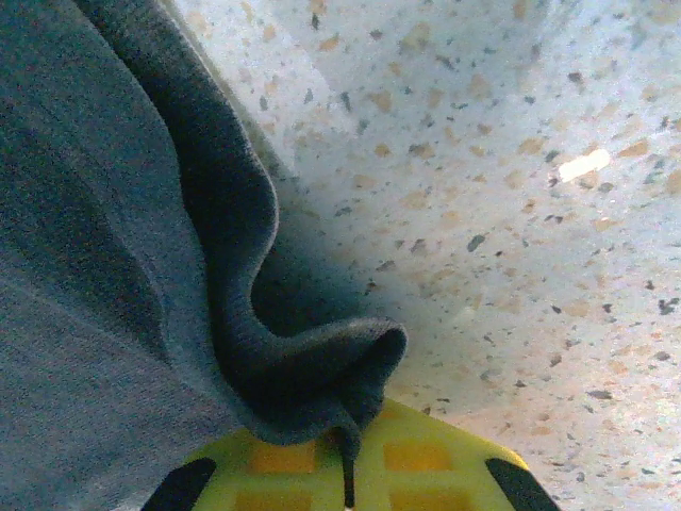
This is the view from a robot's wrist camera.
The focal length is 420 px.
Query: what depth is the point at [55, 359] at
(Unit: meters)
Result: 0.084m from the camera.
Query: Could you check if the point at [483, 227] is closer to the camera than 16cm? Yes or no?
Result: yes
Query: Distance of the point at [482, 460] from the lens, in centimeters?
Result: Approximately 6.2cm.
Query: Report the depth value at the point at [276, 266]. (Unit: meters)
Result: Maybe 0.078m.
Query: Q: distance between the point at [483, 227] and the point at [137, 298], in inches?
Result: ~2.4in
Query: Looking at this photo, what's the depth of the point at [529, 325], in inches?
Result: Somewhere near 3.0in.
